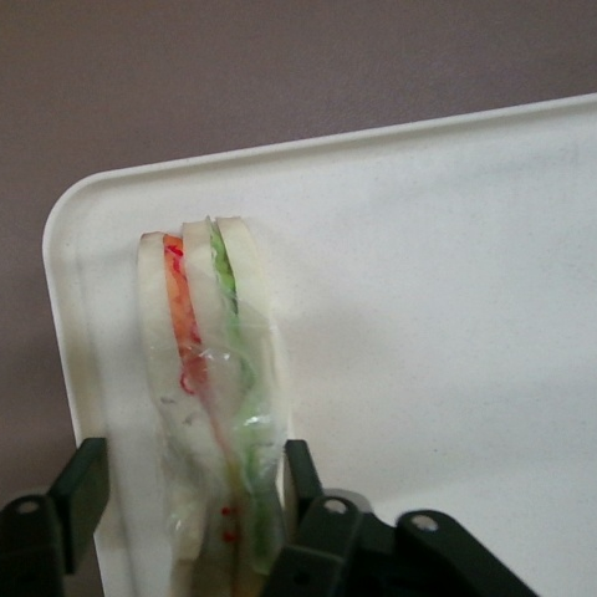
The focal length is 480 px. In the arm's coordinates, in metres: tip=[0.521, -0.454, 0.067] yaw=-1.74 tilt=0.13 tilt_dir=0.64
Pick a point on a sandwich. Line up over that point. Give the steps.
Sandwich: pixel (205, 348)
Spot straight below the gripper: (197, 459)
Gap right in the image ≈ 0.004 m
Gap up in the image ≈ 0.038 m
Image right, in the arm's axes = (cos(yaw), sin(yaw)) = (cos(-1.74), sin(-1.74)) = (-0.168, -0.986)
Image up, in the arm's axes = (-sin(yaw), cos(yaw)) = (0.986, -0.168)
Move = gap right · image right + gap up · image up = 0.004 · (-0.168, -0.986) + 0.038 · (0.986, -0.168) = (0.037, -0.010) m
Target = tip + move = (0.521, -0.454) + (0.037, -0.010) = (0.558, -0.464) m
Length of the move = √(0.037² + (-0.010)²) = 0.038 m
Lined up before the move (within 0.02 m)? 0.038 ≥ 0.02, so no
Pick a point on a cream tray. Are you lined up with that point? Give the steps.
Cream tray: pixel (429, 311)
Spot straight below the gripper: (197, 459)
Gap right in the image ≈ 0.095 m
Gap up in the image ≈ 0.045 m
Image right, in the arm's axes = (cos(yaw), sin(yaw)) = (cos(-1.74), sin(-1.74)) = (-0.168, -0.986)
Image up, in the arm's axes = (-sin(yaw), cos(yaw)) = (0.986, -0.168)
Move = gap right · image right + gap up · image up = 0.095 · (-0.168, -0.986) + 0.045 · (0.986, -0.168) = (0.028, -0.101) m
Target = tip + move = (0.521, -0.454) + (0.028, -0.101) = (0.549, -0.555) m
Length of the move = √(0.028² + (-0.101)²) = 0.105 m
Lined up (within 0.02 m)? 0.105 ≥ 0.02, so no
